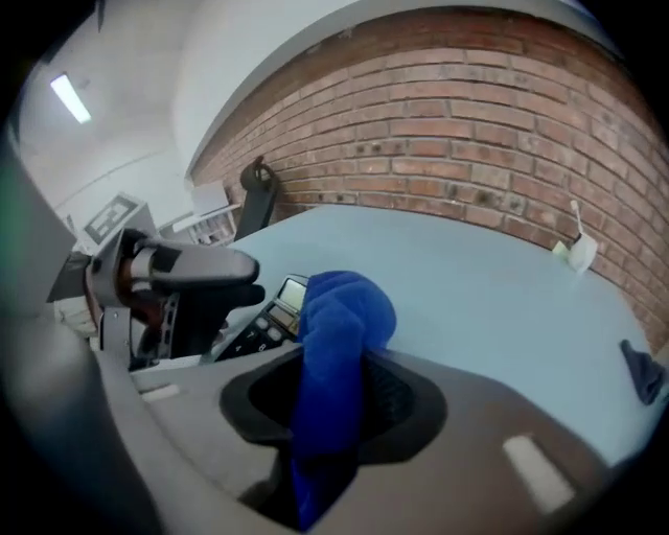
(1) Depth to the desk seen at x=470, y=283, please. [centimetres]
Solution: roughly 20.6 centimetres
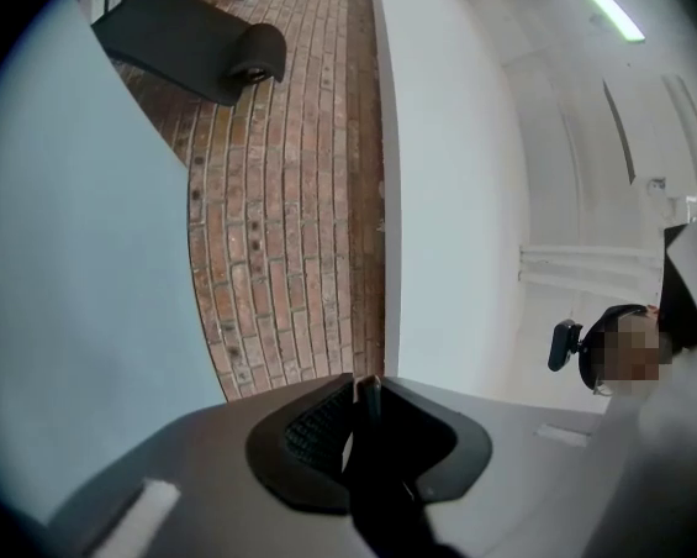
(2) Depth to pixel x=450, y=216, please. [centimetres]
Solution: roughly 73.0 centimetres
